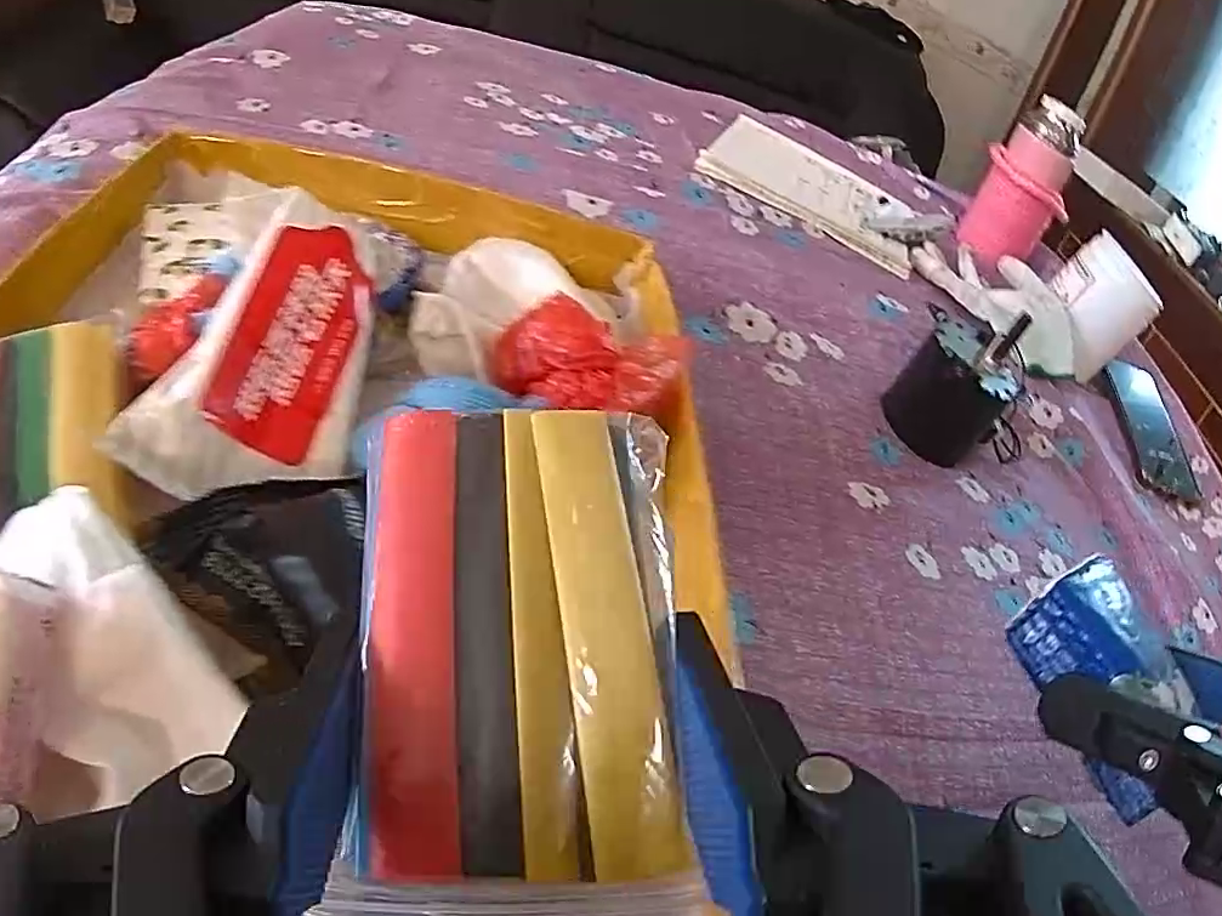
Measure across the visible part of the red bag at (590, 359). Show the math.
Real span: about 6.4 cm
Opposite edges: (501, 332), (678, 387)
Span in the image = sqrt((678 - 501)^2 + (387 - 332)^2) = 185 px
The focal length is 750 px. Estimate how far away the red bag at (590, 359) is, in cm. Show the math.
Distance from the camera = focal length * real span / span in the image = 750 * 6.4 / 185 = 25.9 cm
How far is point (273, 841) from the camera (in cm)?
6.8
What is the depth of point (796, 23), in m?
1.38
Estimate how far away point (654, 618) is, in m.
0.11
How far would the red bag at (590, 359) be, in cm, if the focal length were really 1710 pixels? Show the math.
Distance from the camera = focal length * real span / span in the image = 1710 * 6.4 / 185 = 59.2 cm
